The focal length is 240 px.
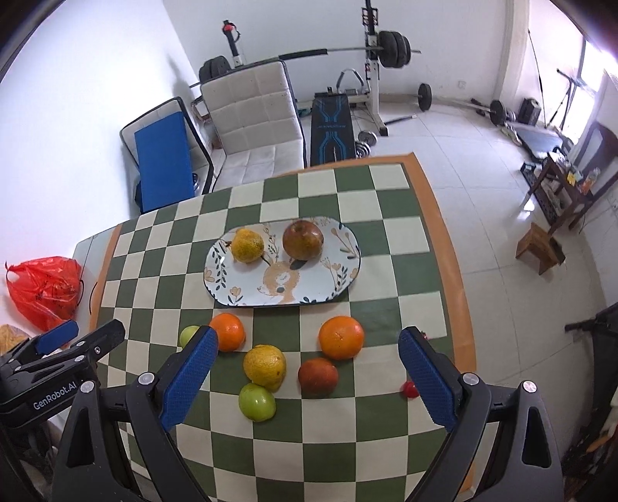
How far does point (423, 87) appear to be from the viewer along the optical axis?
4.978 ft

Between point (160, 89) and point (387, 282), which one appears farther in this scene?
point (160, 89)

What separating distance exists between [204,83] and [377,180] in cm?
89.8

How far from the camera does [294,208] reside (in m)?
0.47

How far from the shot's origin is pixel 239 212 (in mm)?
487

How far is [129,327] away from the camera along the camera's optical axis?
414 millimetres

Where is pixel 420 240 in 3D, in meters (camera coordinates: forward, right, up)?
(0.391, 0.204, 0.038)

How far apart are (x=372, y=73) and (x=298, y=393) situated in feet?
6.56

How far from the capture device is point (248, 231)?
1.293ft

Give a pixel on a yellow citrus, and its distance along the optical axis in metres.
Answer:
(247,245), 0.376 metres

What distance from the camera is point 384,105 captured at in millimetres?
1807

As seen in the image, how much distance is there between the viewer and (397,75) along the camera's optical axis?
1552 millimetres

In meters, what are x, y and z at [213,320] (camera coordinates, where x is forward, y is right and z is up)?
(0.346, -0.147, -0.091)

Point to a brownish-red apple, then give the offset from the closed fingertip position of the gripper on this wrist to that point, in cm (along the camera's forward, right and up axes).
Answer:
[302, 240], offset (23.0, -0.7, 6.9)

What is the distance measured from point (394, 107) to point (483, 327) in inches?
77.51

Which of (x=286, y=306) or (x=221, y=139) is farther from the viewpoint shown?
(x=221, y=139)

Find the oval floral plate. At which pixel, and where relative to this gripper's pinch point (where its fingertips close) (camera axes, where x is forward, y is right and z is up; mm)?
(340,247), offset (269, 55, 61)

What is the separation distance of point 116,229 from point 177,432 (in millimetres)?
609

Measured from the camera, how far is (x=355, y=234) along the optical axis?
418 millimetres

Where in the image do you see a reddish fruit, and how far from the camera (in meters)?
(318,377), 0.283 meters
